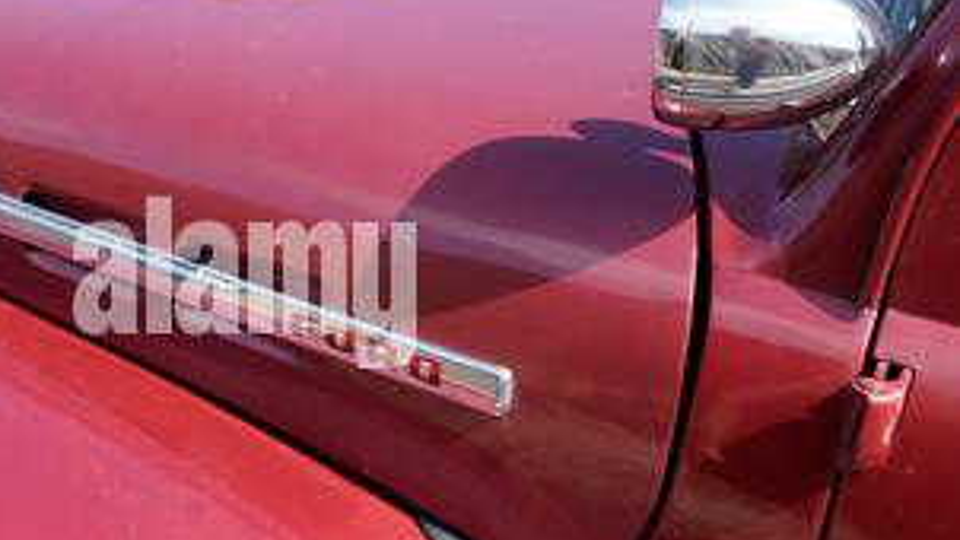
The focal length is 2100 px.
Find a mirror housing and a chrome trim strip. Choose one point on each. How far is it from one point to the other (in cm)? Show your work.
Mirror housing: at (761, 36), depth ≈ 153.1 cm
Chrome trim strip: at (166, 265), depth ≈ 184.1 cm
Difference in the image plane ≈ 47.3 cm
Depth difference = 184.1 − 153.1 = 31.0 cm
Total distance = √(difference in the image plane² + depth difference²) = √(47.3² + 31.0²) = 56.6 cm
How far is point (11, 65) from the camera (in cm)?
200.1
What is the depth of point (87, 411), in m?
1.838
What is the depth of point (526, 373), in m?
1.662
